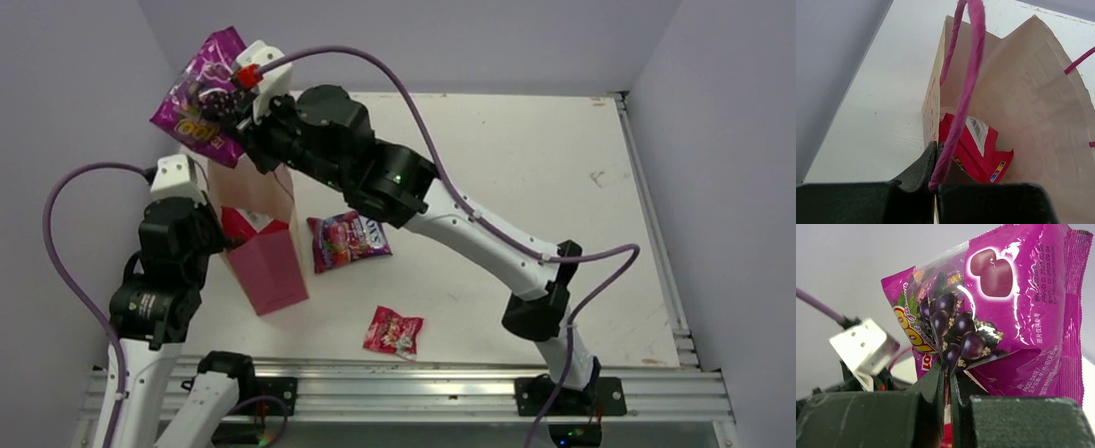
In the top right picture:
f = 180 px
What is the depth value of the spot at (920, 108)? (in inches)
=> The camera sees the spot at (920, 108) at a depth of 16.7 in.
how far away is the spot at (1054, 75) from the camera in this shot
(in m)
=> In camera coordinates, the spot at (1054, 75) has a depth of 0.193 m.
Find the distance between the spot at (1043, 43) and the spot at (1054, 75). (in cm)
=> Straight-line distance, the spot at (1043, 43) to the spot at (1054, 75): 3.7 cm.
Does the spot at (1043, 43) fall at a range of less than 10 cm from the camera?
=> No
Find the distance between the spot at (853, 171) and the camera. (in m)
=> From the lens, the spot at (853, 171) is about 0.370 m away.
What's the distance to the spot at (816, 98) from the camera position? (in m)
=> The estimated depth of the spot at (816, 98) from the camera is 0.378 m.
